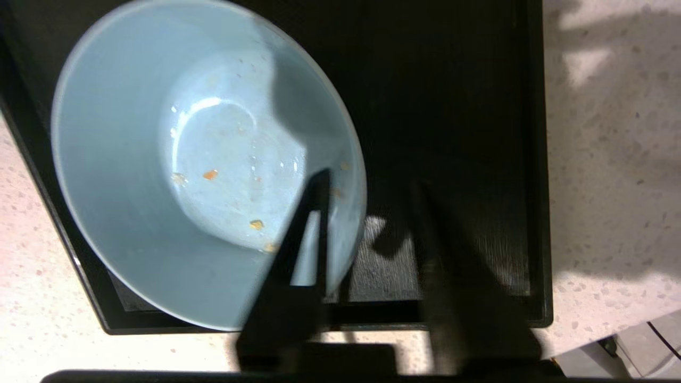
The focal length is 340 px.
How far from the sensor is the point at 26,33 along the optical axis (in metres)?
0.165

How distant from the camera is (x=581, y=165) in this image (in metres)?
0.150

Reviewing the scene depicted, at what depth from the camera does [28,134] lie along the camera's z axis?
0.558 feet

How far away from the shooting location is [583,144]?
149 mm

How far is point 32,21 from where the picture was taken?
0.165 meters

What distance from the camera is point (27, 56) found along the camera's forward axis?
0.167 meters
